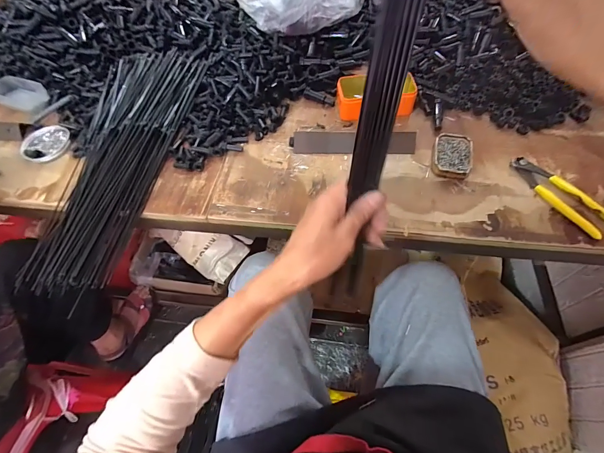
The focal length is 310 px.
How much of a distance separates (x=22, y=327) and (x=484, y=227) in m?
0.838

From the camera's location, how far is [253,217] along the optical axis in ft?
1.689

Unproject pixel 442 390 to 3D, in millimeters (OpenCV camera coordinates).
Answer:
(217, 254, 483)

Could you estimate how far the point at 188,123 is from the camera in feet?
2.029

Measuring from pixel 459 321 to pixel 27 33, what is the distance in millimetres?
1105

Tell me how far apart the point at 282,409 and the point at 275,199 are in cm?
31.8

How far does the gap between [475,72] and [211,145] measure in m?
0.530

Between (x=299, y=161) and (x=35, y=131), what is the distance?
53.9 centimetres

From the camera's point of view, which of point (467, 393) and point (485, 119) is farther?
point (485, 119)

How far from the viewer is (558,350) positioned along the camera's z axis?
85.6 centimetres

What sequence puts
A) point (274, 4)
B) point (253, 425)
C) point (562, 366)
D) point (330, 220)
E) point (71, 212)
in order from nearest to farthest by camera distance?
1. point (330, 220)
2. point (253, 425)
3. point (71, 212)
4. point (274, 4)
5. point (562, 366)

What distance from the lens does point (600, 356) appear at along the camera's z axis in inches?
29.92

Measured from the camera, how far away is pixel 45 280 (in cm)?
45.8

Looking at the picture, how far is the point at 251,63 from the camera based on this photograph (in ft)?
2.129

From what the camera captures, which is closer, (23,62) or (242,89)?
(242,89)

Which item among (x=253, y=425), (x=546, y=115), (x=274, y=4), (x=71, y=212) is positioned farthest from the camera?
(x=274, y=4)

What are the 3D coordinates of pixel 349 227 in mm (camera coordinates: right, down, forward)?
(44, 1, 291)

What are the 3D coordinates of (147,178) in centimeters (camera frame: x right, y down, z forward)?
(-27.4, -8.6, 55.5)

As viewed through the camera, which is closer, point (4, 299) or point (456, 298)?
point (456, 298)

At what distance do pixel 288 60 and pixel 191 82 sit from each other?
21.3 centimetres

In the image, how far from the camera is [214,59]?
688mm

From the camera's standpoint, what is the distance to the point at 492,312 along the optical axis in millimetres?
903

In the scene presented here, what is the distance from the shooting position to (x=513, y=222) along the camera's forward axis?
18.41 inches
